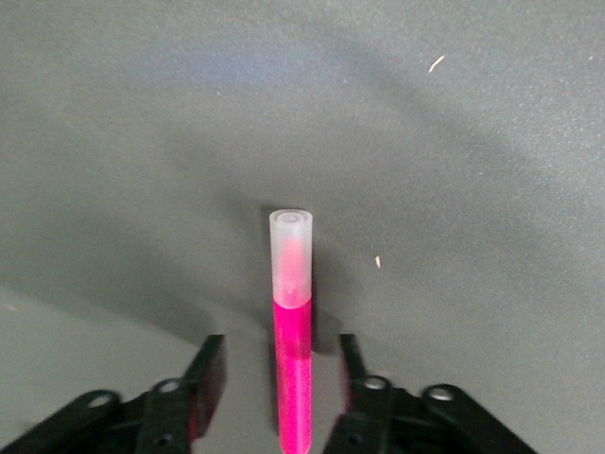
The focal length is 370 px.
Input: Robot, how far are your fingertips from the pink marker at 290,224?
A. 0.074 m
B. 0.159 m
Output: A.
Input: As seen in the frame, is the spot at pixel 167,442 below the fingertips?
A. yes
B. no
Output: A.
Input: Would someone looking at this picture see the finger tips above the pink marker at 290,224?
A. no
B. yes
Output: A.
